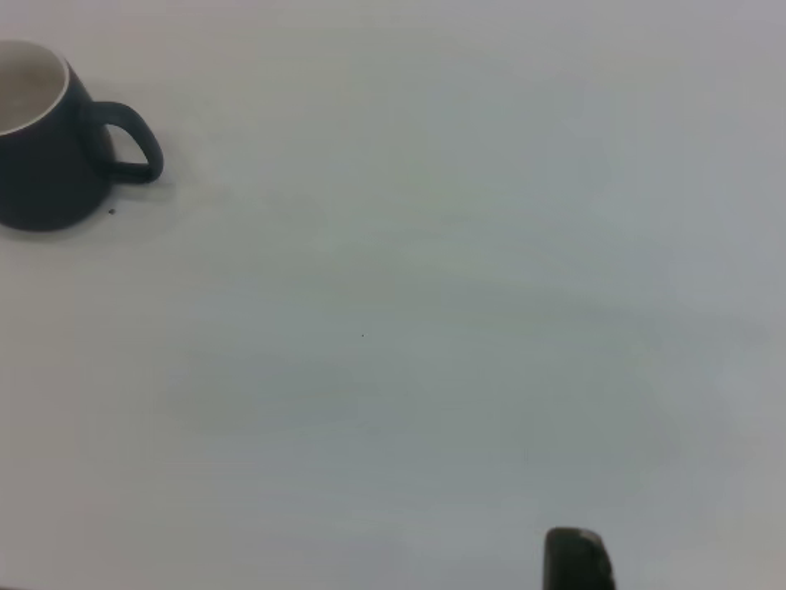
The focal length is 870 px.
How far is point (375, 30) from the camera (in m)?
0.661
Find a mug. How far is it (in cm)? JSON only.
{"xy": [50, 168], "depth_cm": 51.7}
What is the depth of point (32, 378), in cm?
51.4
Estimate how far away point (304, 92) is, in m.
0.629
